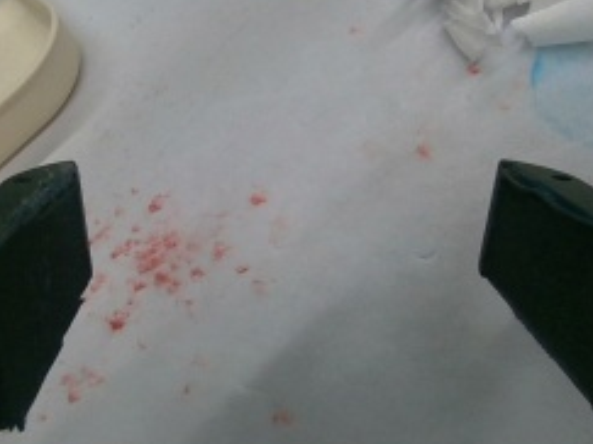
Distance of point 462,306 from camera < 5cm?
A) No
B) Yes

A

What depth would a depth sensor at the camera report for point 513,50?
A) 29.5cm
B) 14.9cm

B

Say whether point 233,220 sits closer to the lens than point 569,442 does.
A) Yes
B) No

B

